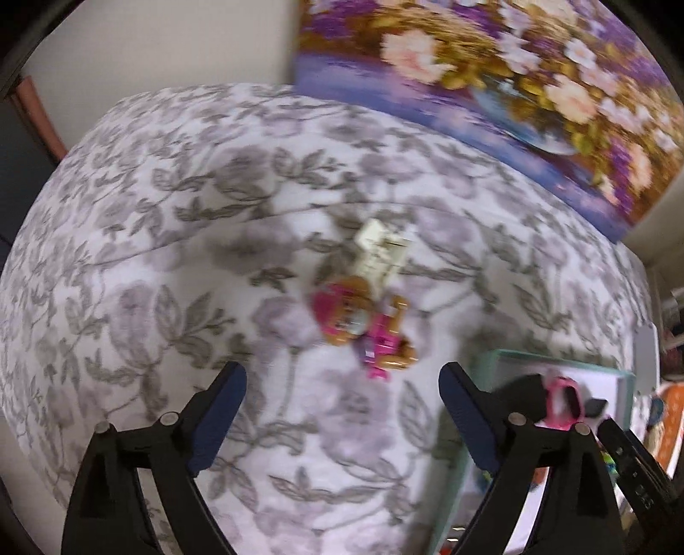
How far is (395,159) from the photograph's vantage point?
259mm

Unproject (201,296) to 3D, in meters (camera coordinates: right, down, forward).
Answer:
(-0.115, 0.002, 0.196)

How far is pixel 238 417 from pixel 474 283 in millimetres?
226

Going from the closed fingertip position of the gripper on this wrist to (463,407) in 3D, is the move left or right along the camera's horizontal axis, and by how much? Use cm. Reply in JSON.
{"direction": "right", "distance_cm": 4.7}

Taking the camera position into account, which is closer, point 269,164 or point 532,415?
point 532,415

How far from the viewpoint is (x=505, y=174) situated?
27.3cm

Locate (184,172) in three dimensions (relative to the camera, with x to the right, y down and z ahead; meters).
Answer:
(-0.179, -0.138, 0.238)

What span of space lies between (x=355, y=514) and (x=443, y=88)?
447 millimetres

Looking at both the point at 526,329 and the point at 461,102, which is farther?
the point at 461,102

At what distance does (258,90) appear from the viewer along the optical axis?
0.299 metres

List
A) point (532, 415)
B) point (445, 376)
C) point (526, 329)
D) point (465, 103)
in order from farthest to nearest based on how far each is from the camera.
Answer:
point (465, 103), point (526, 329), point (532, 415), point (445, 376)

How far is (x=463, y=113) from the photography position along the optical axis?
251 millimetres

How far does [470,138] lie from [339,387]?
34.0 cm

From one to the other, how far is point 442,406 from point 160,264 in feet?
0.875

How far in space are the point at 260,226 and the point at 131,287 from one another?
0.141 m

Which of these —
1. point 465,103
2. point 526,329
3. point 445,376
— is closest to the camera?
point 445,376

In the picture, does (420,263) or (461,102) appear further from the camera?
(461,102)

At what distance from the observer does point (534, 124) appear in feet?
0.699

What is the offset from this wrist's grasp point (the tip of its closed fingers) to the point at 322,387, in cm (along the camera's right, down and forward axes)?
(-1.3, 3.3, 5.1)

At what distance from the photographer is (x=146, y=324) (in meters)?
0.182

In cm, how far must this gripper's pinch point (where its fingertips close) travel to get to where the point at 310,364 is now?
6.2

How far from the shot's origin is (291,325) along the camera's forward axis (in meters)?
0.194

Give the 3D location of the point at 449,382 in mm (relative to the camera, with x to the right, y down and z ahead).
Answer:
(46, 38, 101)

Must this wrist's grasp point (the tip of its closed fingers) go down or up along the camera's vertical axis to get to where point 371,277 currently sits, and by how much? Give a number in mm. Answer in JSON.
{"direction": "up", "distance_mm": 45}

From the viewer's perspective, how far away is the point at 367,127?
10.81 inches

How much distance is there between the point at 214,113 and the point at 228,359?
0.334 meters

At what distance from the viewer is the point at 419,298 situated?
8.11 inches
